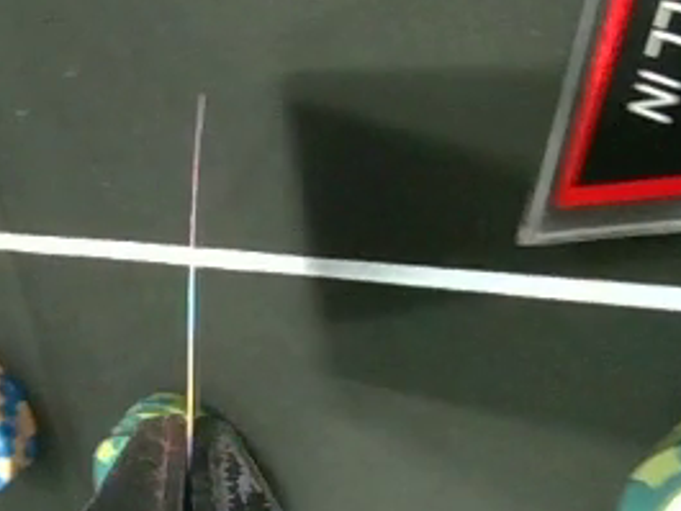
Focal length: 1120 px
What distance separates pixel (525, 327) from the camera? about 19.3cm
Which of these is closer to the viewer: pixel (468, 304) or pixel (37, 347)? pixel (468, 304)
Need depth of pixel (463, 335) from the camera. about 20.1cm
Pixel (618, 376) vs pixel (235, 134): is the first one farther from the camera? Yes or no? no
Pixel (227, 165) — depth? about 21.9cm
